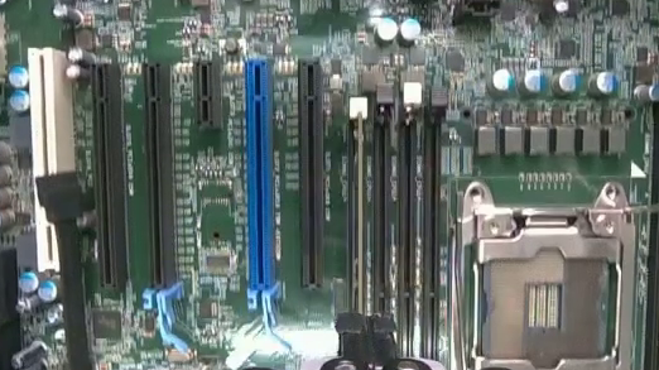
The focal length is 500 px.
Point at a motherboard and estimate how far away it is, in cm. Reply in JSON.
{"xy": [302, 140], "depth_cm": 19.4}
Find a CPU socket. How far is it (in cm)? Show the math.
Position in the image: (547, 270)
Edge pixels: (471, 294), (634, 294)
Size in pixels = 634 − 471 = 163 px
True size ≈ 6.9 cm
Distance from the camera = focal length × true size / size in pixels = 500 × 6.9 / 163 = 21.2 cm
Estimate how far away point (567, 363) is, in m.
0.20
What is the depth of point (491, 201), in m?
0.20
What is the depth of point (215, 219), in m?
0.20
